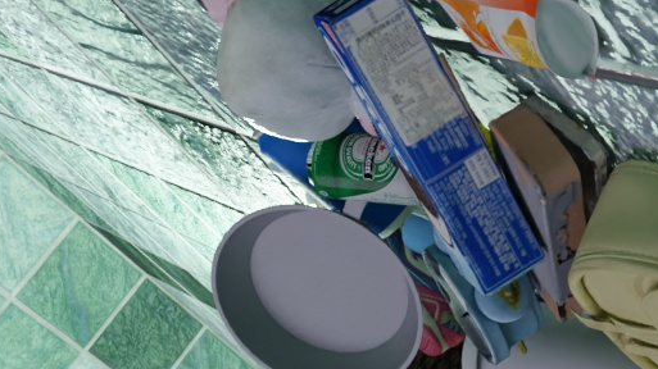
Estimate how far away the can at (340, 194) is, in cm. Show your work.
Endpoints: (262, 133), (395, 235)
Real span ≈ 15.0 cm
Span in the image = sqrt((395 - 262)^2 + (235 - 133)^2) = 168 px
Focal length ≈ 1180 px
Distance = focal length * real span / span in the image = 1180 * 15.0 / 168 = 105.4 cm
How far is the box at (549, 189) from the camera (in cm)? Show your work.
Endpoints: (514, 106), (579, 309)
Real span ≈ 15.8 cm
Span in the image = sqrt((579 - 514)^2 + (309 - 106)^2) = 213 px
Distance = focal length * real span / span in the image = 1180 * 15.8 / 213 = 87.5 cm
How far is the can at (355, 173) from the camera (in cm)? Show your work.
Endpoints: (308, 177), (410, 185)
Real span ≈ 7.9 cm
Span in the image = sqrt((410 - 308)^2 + (185 - 177)^2) = 102 px
Distance = focal length * real span / span in the image = 1180 * 7.9 / 102 = 91.4 cm
